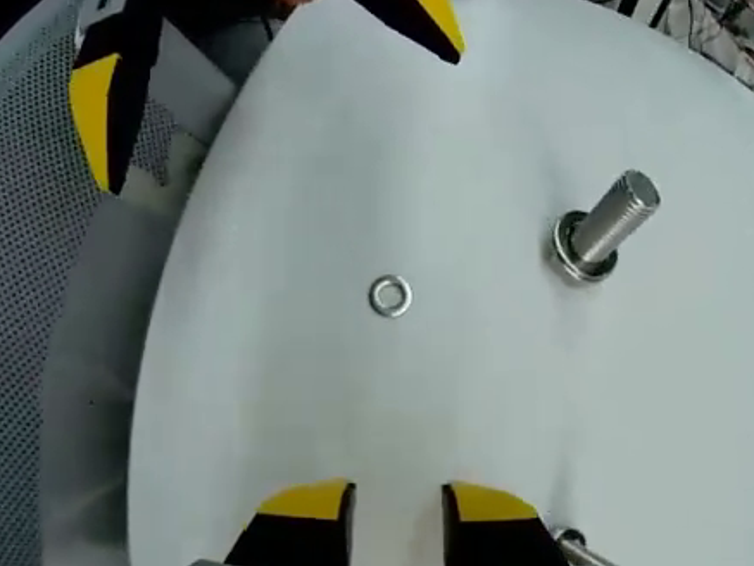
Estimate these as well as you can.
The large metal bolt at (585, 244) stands 6.5 cm high.
